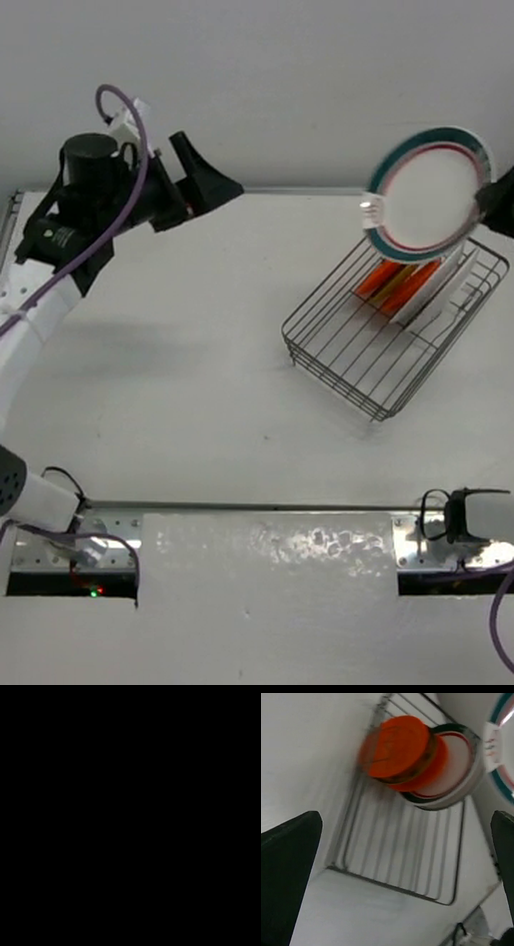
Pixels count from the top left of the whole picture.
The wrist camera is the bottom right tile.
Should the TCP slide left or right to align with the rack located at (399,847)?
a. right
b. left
b
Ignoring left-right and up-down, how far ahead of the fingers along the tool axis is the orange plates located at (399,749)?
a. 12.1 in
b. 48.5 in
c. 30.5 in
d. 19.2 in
a
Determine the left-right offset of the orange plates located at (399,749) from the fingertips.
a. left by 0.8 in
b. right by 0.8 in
a
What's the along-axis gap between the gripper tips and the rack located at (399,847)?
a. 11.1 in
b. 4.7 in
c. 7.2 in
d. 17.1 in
c
